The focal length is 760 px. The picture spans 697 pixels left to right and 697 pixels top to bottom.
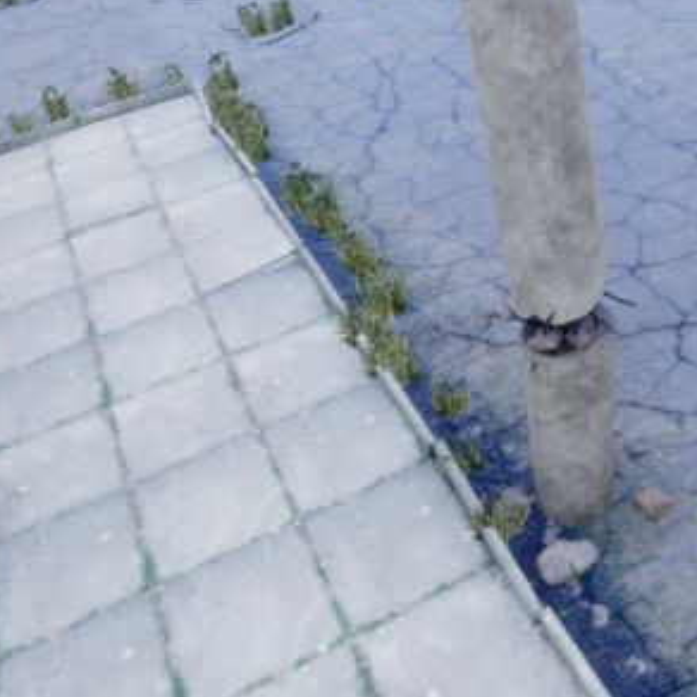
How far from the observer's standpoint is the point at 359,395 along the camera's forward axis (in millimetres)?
5976

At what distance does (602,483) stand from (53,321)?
5.50 m

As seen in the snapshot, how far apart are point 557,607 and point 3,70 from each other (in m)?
13.0

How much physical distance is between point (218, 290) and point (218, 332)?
2.15 ft

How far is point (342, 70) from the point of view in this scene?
11.0 m

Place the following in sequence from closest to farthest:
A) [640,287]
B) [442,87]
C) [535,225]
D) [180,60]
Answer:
1. [535,225]
2. [640,287]
3. [442,87]
4. [180,60]

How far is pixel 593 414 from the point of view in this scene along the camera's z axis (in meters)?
3.97

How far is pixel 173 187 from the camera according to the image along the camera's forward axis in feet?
30.7

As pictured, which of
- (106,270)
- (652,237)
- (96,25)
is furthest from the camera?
(96,25)

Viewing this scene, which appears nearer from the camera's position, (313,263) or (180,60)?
(313,263)

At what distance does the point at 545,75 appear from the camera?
312cm

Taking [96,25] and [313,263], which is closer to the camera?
[313,263]

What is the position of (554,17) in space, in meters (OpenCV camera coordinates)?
(0.82, -1.27, 3.04)

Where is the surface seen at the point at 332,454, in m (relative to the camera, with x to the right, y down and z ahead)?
(-0.08, 0.79, 5.56)

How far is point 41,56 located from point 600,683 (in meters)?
13.6

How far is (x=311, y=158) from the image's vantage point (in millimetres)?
9191

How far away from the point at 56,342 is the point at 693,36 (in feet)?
27.1

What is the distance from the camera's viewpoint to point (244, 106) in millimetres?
10128

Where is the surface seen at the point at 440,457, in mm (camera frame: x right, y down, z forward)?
(645, 756, 5107)

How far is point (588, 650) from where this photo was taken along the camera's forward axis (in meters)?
3.93

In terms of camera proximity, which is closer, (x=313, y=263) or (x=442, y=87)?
(x=313, y=263)

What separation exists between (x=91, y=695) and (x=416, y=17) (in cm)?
1047

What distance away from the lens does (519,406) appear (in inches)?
215
